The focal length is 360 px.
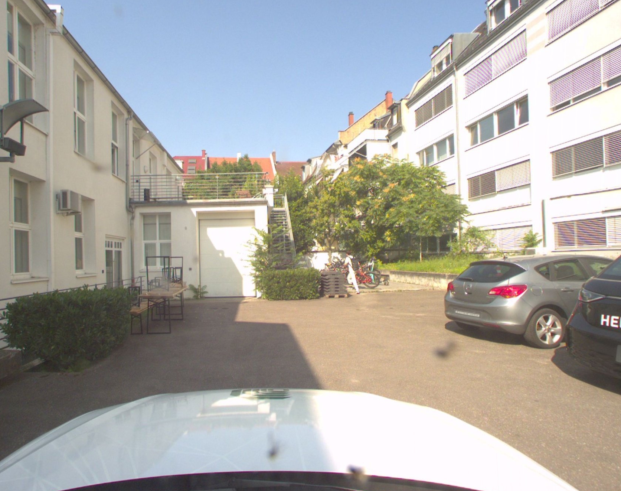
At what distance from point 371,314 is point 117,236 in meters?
9.48

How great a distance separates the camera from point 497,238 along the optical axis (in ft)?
68.5

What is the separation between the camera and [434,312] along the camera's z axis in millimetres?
10101

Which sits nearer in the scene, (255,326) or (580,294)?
(580,294)

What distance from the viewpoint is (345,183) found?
26.0m

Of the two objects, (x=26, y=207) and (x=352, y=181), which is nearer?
(x=26, y=207)

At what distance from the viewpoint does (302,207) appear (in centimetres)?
2636

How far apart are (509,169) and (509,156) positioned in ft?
2.00

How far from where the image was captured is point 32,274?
26.0 ft

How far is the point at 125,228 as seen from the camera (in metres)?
13.6

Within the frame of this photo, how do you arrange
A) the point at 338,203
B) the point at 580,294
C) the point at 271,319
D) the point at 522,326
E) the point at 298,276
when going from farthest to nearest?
the point at 338,203 > the point at 298,276 > the point at 271,319 > the point at 522,326 > the point at 580,294

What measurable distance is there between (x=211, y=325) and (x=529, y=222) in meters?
16.8

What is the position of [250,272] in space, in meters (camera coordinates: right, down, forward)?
(-2.72, 1.16, 15.44)

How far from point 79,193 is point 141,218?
4.65m

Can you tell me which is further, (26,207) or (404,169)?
(404,169)

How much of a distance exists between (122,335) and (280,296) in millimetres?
7609

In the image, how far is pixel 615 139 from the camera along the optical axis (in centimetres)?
1537

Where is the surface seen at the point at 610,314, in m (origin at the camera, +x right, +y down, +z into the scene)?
(3.20, 0.75, 4.49)

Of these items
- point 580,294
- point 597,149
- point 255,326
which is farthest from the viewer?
point 597,149

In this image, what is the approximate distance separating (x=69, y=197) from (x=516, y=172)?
19777mm

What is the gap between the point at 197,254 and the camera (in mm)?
14433

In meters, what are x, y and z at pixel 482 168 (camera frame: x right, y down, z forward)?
(9.21, -4.15, 21.73)

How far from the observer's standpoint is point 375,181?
884 inches
